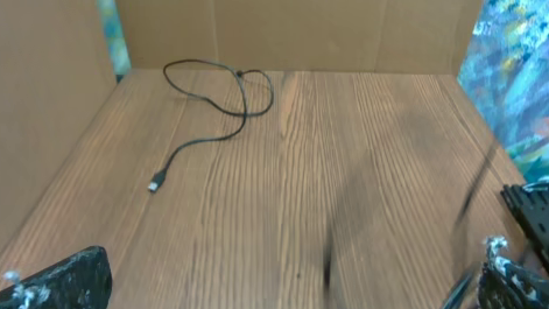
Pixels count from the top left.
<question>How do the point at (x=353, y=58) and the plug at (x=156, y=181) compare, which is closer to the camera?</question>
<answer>The plug at (x=156, y=181).</answer>
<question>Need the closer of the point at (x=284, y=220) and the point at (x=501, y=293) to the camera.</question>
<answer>The point at (x=501, y=293).</answer>
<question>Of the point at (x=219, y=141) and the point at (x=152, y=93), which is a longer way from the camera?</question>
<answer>The point at (x=152, y=93).</answer>
